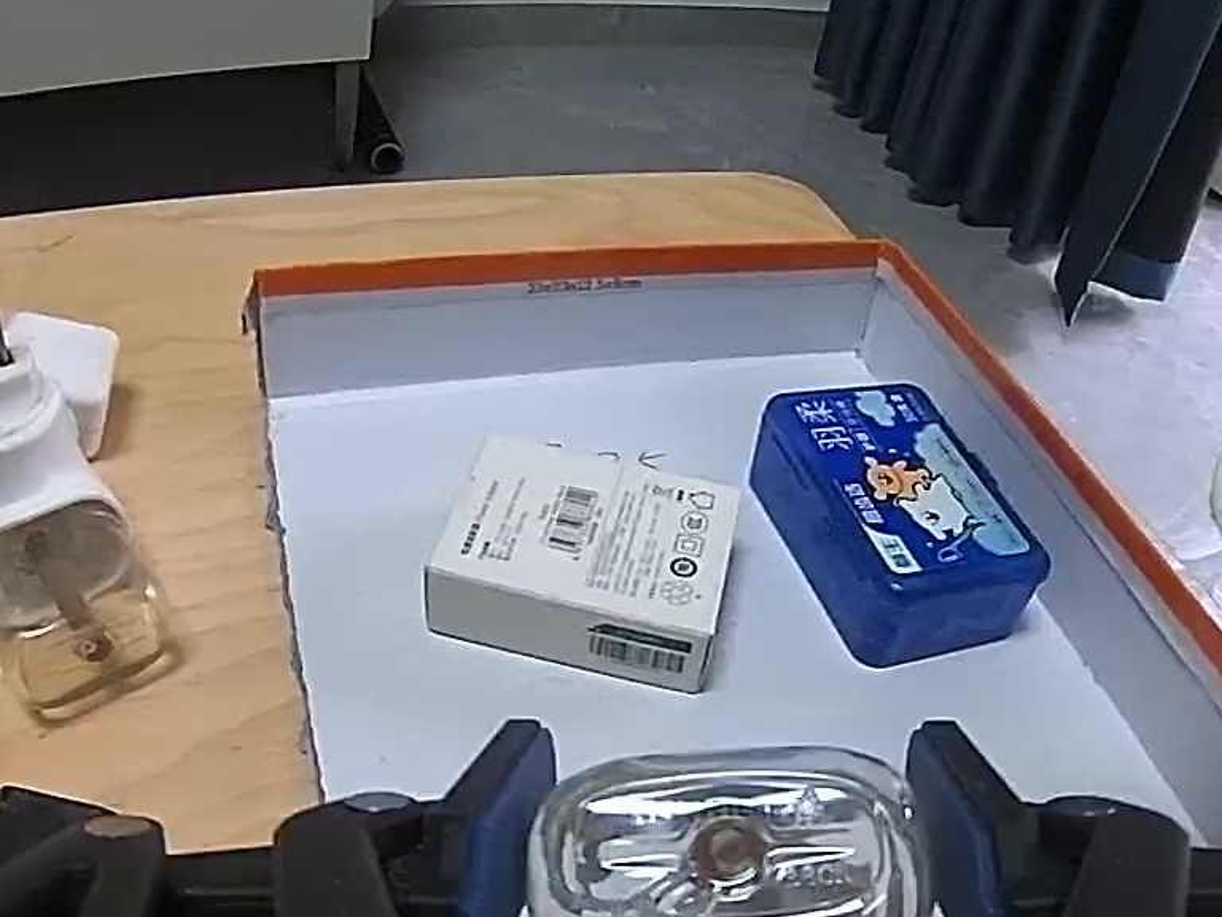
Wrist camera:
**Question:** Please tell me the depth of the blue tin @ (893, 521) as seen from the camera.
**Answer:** Approximately 33.4 cm.

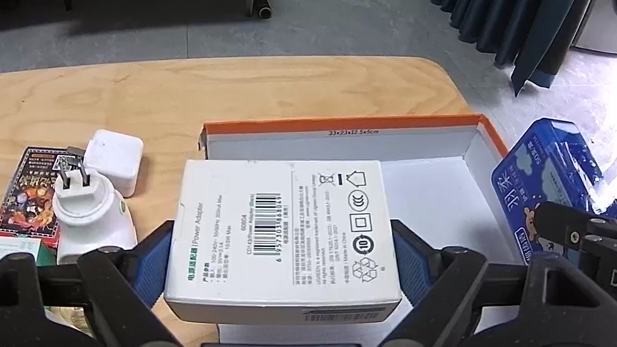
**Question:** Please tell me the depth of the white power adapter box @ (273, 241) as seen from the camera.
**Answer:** Approximately 13.2 cm.

